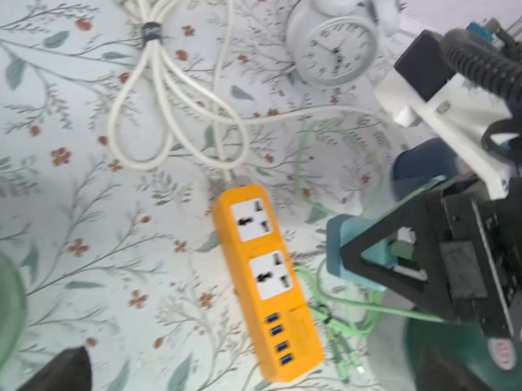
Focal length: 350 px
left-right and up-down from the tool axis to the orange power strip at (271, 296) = 0.8 centimetres right, 14.2 centimetres down
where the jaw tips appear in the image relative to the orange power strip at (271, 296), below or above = below
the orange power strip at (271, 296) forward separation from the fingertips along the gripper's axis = 16.2 centimetres
